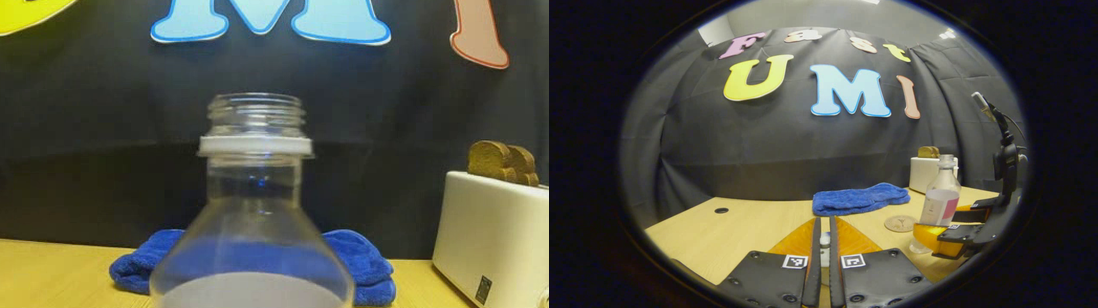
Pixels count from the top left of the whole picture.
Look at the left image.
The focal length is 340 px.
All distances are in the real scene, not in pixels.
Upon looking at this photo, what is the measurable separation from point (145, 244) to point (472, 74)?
0.584m

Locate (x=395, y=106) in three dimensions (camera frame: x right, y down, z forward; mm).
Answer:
(175, -88, 467)

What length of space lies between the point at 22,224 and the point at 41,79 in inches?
11.38

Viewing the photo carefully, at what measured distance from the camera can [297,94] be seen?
0.458 m

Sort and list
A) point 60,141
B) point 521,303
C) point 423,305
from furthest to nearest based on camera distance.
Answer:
point 60,141 → point 423,305 → point 521,303

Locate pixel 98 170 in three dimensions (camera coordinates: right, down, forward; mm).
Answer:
(-257, 14, 446)

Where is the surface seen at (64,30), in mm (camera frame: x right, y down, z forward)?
(-325, -259, 434)

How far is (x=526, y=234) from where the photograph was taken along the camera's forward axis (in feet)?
0.789

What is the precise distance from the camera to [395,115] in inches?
18.42

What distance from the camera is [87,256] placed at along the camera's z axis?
1.377 feet

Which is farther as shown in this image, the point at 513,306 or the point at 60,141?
the point at 60,141

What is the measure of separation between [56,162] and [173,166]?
0.199m

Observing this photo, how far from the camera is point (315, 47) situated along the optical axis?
0.459 meters

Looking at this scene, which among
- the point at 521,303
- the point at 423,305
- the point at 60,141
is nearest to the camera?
the point at 521,303

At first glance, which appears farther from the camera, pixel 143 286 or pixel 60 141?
pixel 60 141

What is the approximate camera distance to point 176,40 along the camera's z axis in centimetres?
44.3

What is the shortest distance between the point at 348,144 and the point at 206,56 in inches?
9.46

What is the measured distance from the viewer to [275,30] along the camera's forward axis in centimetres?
45.5

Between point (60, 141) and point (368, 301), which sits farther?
point (60, 141)

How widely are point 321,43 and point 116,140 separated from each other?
1.084ft

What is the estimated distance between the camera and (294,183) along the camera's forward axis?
0.295ft

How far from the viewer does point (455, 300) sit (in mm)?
313
